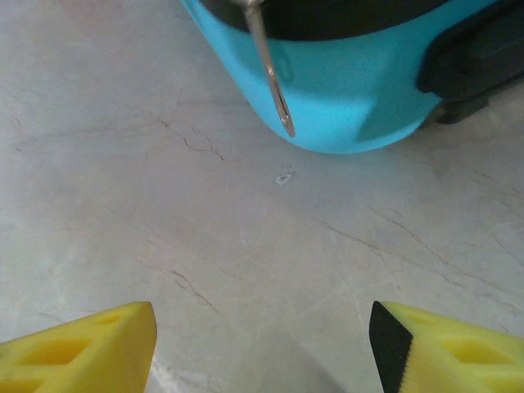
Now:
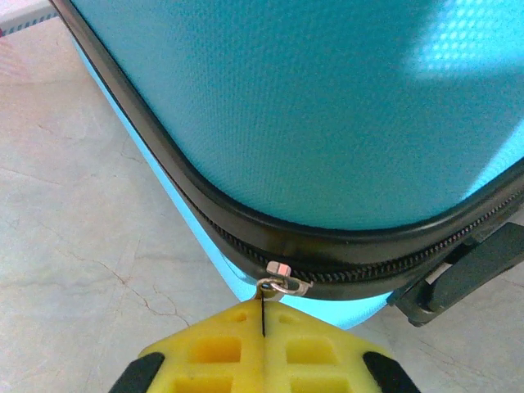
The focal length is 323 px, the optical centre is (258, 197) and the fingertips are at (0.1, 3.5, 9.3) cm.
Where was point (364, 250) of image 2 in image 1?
out of view
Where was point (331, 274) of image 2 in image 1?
out of view
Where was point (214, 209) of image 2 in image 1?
out of view
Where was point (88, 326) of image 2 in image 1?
[137, 161]
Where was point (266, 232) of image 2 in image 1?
out of view
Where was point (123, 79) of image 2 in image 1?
out of view
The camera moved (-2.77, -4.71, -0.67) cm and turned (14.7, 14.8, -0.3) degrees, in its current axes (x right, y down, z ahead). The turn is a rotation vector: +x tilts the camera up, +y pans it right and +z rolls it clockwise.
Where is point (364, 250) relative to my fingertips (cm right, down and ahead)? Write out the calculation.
Match in image 1: out of view, so can't triangulate
Depth ~ 7.6 cm
Right of the camera = (x - centre x) * depth / focal length = (364 - 258) * 7.6 / 323 = 2.5 cm
Down from the camera = (y - centre y) * depth / focal length = (250 - 197) * 7.6 / 323 = 1.2 cm
Offset = (right, down, depth) - fingertips = (2.5, 1.2, 7.6) - (0.1, 3.5, 9.3) = (2.4, -2.3, -1.7) cm
Is that point where the fingertips would close? no
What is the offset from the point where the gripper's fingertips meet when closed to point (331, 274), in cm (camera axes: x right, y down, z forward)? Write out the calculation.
Match in image 1: out of view, so can't triangulate
Depth ~ 8.1 cm
Right of the camera = (x - centre x) * depth / focal length = (331 - 258) * 8.1 / 323 = 1.8 cm
Down from the camera = (y - centre y) * depth / focal length = (274 - 197) * 8.1 / 323 = 1.9 cm
Offset = (right, down, depth) - fingertips = (1.8, 1.9, 8.1) - (0.1, 3.5, 9.3) = (1.7, -1.6, -1.2) cm
Is that point where the fingertips would close? no
